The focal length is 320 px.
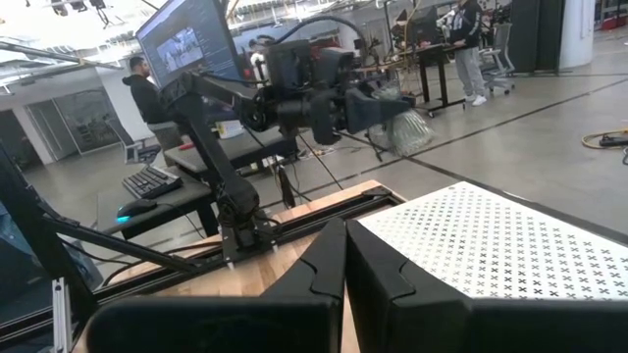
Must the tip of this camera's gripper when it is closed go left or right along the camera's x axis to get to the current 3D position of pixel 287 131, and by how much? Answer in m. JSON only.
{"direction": "left", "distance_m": 0.054}

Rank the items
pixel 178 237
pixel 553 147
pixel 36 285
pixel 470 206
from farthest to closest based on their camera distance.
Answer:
pixel 553 147, pixel 178 237, pixel 36 285, pixel 470 206

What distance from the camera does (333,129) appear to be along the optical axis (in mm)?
413

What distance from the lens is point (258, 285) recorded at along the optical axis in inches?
24.90

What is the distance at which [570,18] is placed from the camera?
451.7 centimetres

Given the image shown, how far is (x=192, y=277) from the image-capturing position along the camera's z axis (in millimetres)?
713

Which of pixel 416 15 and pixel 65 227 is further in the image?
pixel 416 15

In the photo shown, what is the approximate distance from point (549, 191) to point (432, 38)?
2.938 meters

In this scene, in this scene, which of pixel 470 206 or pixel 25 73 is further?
pixel 25 73

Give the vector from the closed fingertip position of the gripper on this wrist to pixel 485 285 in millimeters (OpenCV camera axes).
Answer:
(150, 84, 190)

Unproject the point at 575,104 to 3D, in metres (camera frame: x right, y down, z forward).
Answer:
(3.039, -0.844, 3.702)

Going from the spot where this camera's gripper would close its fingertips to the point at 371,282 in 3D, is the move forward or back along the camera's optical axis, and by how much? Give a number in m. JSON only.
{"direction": "back", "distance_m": 0.040}

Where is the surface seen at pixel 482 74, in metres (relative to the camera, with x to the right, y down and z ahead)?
(2.548, -1.565, 4.847)

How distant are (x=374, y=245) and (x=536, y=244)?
33.5 centimetres

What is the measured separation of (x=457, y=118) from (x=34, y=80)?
5933 mm

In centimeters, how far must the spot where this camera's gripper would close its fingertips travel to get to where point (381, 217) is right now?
36.3

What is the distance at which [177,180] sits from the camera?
3.816ft

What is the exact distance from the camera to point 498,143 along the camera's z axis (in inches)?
126.60

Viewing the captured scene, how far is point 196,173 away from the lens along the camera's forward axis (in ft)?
3.705

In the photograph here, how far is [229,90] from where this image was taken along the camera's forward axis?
0.583m

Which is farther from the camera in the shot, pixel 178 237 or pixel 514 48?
pixel 514 48

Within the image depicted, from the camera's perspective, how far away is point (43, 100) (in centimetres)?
460.9

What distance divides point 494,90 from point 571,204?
11.021 feet

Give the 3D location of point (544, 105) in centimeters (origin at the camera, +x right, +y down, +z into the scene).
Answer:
(281.8, -87.7, 390.4)

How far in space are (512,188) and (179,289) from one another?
2451mm

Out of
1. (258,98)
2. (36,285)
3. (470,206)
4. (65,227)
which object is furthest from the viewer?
(36,285)

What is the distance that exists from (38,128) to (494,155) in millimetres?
5997
